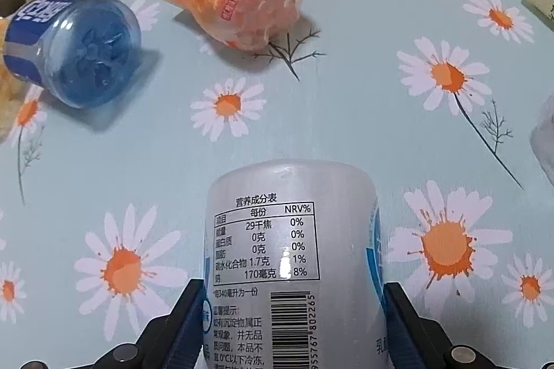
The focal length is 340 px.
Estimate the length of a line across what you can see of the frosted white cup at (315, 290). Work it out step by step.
True size ≈ 5.2 cm
Edges: (205, 293), (381, 289)
Size in pixels = √((381 - 205)² + (293 - 289)²) = 176 px
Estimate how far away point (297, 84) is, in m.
0.18
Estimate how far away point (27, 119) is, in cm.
18.4
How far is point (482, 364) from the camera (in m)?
0.07
